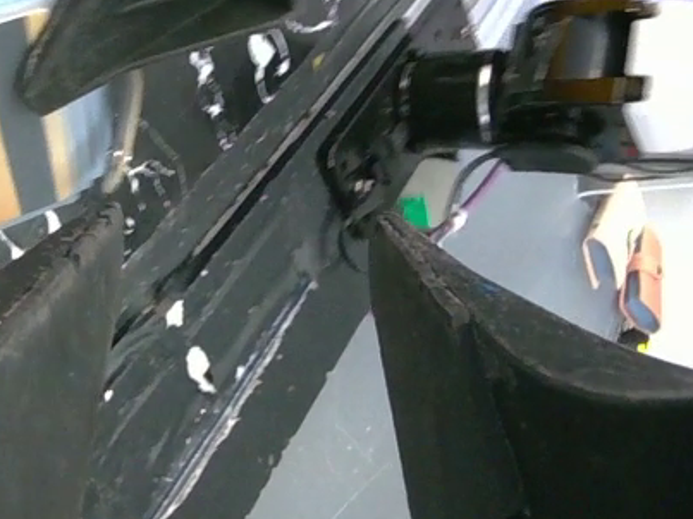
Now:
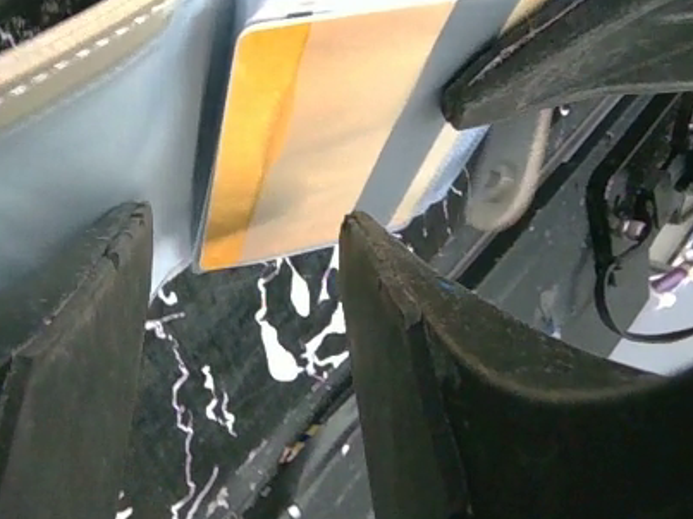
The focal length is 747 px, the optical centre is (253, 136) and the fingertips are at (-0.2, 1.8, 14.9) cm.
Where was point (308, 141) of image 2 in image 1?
out of view
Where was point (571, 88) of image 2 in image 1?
[107, 68]
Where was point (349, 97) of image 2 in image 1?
out of view
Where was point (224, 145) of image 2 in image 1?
out of view
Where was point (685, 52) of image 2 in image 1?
[181, 28]
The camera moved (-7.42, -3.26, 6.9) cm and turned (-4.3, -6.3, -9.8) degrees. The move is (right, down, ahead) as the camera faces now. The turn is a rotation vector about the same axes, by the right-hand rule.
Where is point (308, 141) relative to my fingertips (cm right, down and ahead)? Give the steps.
Same point in image 1: out of view, so can't triangulate
Depth ≈ 13.9 cm
Right of the camera = (x − centre x) × depth / focal length = (308 − 253) × 13.9 / 747 = 1.0 cm
Down from the camera = (y − centre y) × depth / focal length = (141 − 136) × 13.9 / 747 = 0.1 cm
Offset = (right, down, depth) − fingertips = (1.0, 0.1, 13.9) − (-0.2, 1.8, 14.9) = (1.2, -1.7, -1.0) cm
Is that point where the fingertips would close? no
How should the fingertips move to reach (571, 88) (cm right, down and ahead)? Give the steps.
Same point in image 1: (107, 68)
Lens distortion: small
Corrected for the turn = (107, 68) rotated by (4.3, 6.3, 9.8) degrees = (208, -4)
Parallax in x = 208 − 571 = -363 px
Pixels from centre = 208 − 253 = -45 px
Depth = (focal length × move right − pixels from centre × move ahead) / parallax = (747 × (-7.42) − (-45) × 6.9) / (-363) = (-5542.74 − (-310.5)) / (-363) = -5232.24 / (-363) = 14.4 cm
Right of the camera = (x − centre x) × depth / focal length = (571 − 253) × 14.4 / 747 = 6.1 cm
Down from the camera = (y − centre y) × depth / focal length = (88 − 136) × 14.4 / 747 = -0.9 cm
Offset = (right, down, depth) − fingertips = (6.1, -0.9, 14.4) − (-0.2, 1.8, 14.9) = (6.3, -2.7, -0.5) cm
Is that point where the fingertips would close? no
